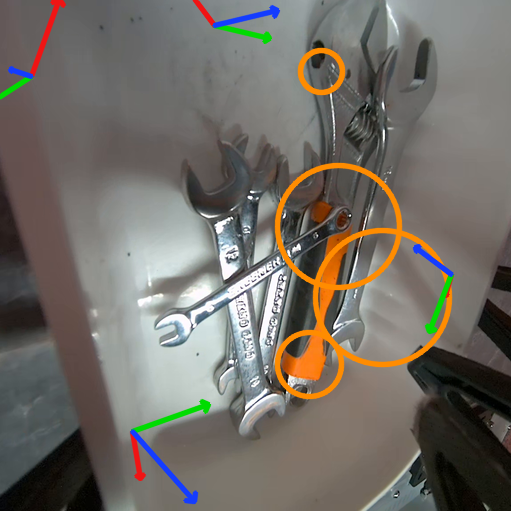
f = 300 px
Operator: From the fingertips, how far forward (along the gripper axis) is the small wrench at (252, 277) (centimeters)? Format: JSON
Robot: {"answer_cm": 4.8}
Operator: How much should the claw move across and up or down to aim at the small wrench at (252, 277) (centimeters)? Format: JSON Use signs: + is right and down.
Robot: {"right_cm": -0.9, "down_cm": -1.7}
